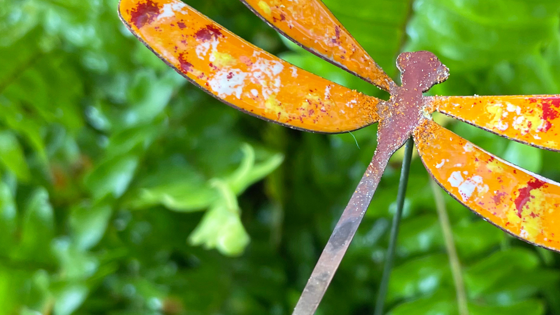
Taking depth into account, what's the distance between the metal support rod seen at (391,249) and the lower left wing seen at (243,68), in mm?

67

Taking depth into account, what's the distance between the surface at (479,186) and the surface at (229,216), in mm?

127

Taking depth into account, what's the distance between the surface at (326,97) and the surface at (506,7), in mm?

112

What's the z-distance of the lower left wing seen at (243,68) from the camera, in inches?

6.3

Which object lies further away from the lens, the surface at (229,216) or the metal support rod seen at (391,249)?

surface at (229,216)

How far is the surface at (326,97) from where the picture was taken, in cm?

16.4

